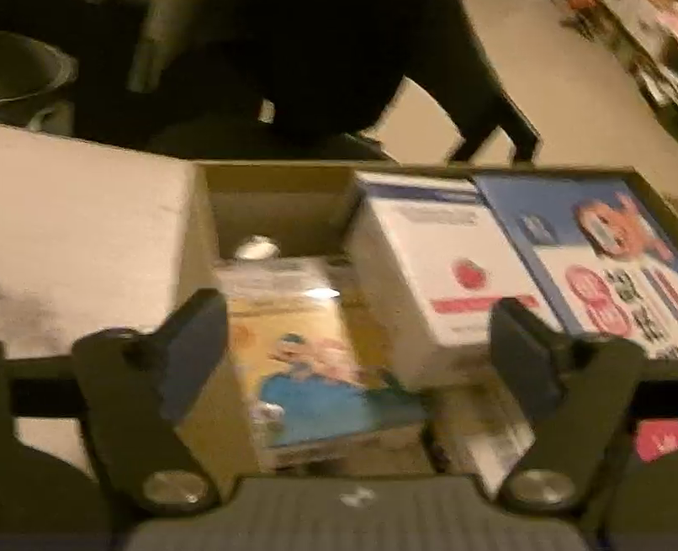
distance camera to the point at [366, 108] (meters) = 0.92
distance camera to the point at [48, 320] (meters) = 0.28
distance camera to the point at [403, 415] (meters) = 0.21
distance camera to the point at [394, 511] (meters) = 0.06
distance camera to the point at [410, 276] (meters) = 0.21
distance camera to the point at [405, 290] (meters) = 0.21
